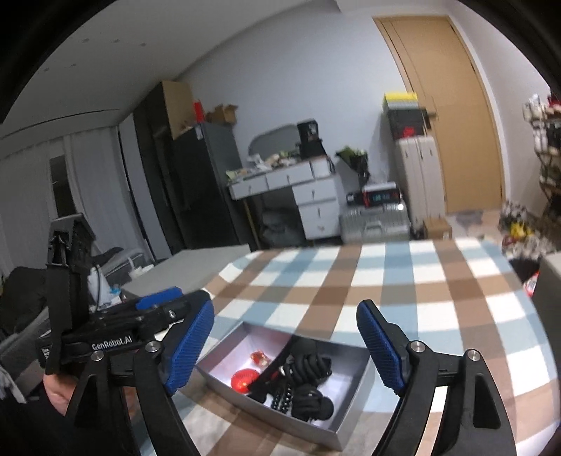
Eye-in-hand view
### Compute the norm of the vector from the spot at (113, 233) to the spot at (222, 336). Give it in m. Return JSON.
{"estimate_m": 3.33}

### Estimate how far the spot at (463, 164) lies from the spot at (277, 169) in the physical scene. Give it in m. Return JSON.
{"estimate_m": 1.74}

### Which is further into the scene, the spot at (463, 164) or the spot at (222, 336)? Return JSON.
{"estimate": "spot at (463, 164)"}

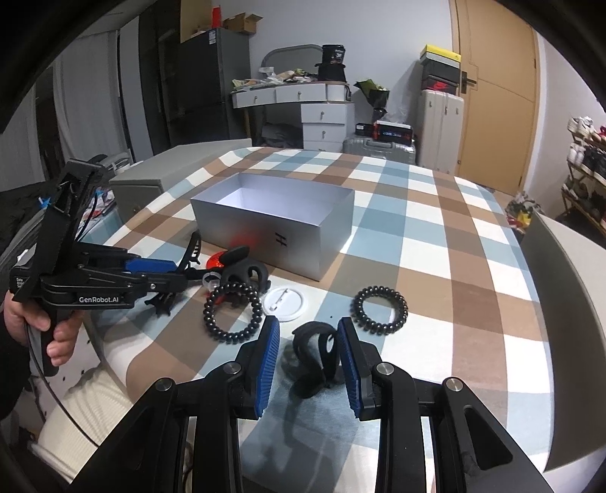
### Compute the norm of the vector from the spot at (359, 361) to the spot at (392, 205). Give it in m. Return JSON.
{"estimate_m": 0.34}

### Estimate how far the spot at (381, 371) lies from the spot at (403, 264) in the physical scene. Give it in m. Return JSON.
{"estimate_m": 0.20}

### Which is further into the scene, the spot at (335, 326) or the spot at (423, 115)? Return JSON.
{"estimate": "spot at (423, 115)"}

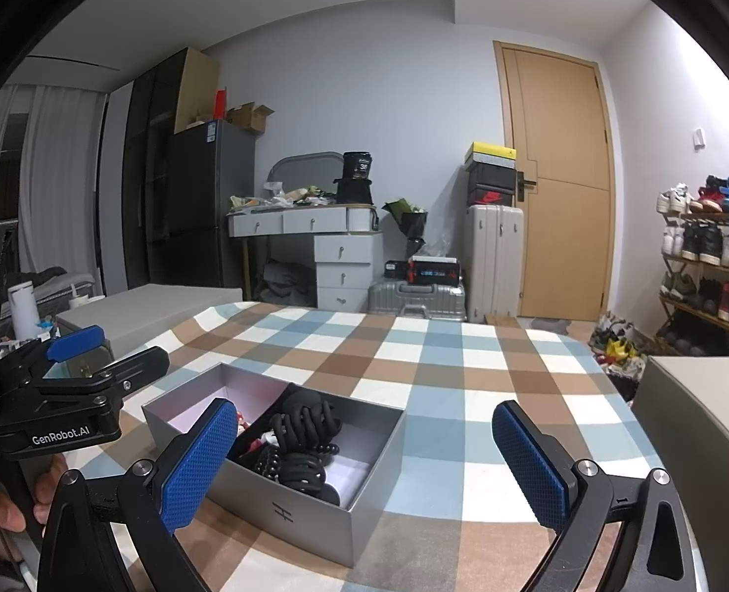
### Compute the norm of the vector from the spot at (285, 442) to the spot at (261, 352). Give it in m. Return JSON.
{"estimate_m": 0.28}

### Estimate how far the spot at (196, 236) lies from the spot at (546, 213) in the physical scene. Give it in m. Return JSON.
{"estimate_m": 2.44}

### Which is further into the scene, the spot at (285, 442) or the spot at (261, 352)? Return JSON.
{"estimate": "spot at (261, 352)"}

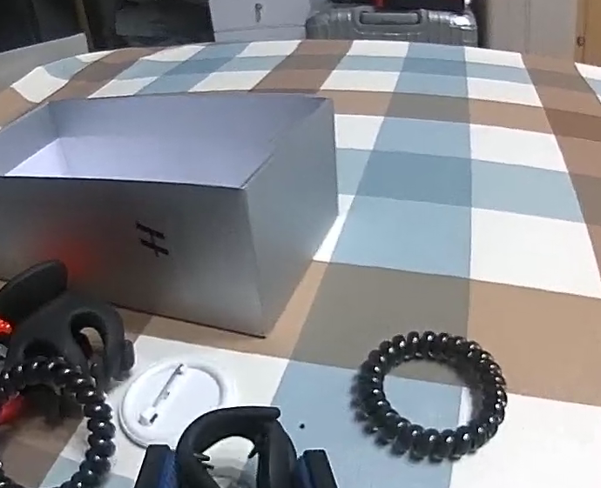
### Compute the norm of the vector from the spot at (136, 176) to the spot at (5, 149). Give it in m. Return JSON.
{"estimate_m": 0.08}

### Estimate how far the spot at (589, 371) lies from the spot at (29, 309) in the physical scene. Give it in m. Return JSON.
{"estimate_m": 0.21}

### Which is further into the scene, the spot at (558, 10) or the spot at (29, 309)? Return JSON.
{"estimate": "spot at (558, 10)"}

